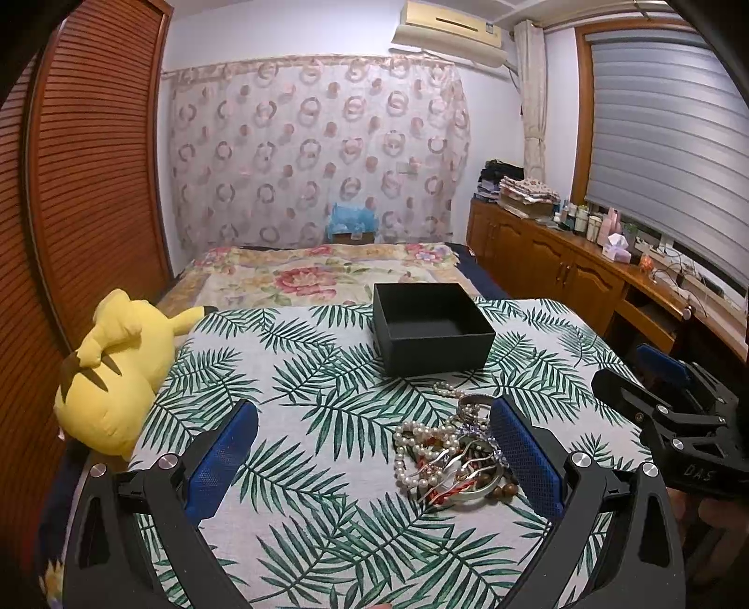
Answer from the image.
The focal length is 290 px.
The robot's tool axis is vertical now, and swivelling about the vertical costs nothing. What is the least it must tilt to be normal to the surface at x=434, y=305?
76 degrees
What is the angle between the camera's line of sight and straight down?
59 degrees
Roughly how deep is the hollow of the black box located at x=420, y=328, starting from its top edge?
5.4 cm
